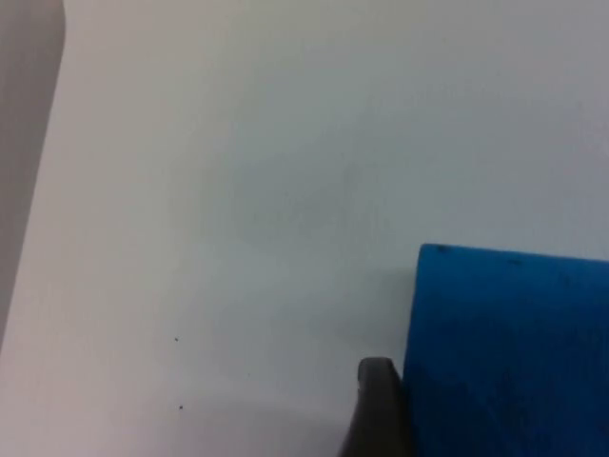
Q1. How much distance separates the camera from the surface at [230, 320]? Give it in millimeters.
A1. about 202 millimeters

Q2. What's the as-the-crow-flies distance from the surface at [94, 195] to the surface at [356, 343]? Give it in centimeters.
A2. about 12.9 centimeters

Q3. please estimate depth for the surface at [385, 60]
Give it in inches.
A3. about 7.5 inches

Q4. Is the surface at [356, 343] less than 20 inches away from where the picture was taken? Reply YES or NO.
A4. YES

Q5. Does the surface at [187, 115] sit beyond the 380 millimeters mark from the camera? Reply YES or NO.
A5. NO

